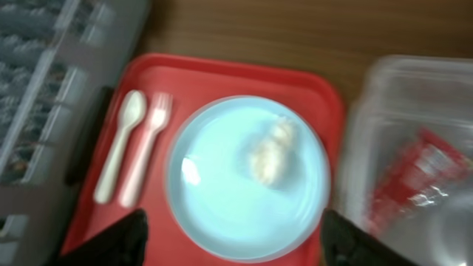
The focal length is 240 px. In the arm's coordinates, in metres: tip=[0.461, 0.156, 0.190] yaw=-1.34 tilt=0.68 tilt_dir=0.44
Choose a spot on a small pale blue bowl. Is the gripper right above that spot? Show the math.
Small pale blue bowl: at (247, 220)
Spot straight below the gripper: (262, 200)
Offset right in the image ≈ -0.019 m
Offset up in the image ≈ -0.022 m
Image right, in the arm's axes = (cos(yaw), sin(yaw)) = (cos(-1.34), sin(-1.34)) = (0.229, -0.973)
Image up, in the arm's axes = (-sin(yaw), cos(yaw)) = (0.973, 0.229)
Move = offset right * image right + offset up * image up = -0.019 * (0.229, -0.973) + (-0.022) * (0.973, 0.229) = (-0.026, 0.013) m
Goal = tip + move = (0.461, 0.156) + (-0.026, 0.013) = (0.435, 0.169) m
Distance to move = sqrt((-0.026)^2 + 0.013^2) = 0.029 m
Lined up (within 0.02 m)? 0.029 >= 0.02, so no
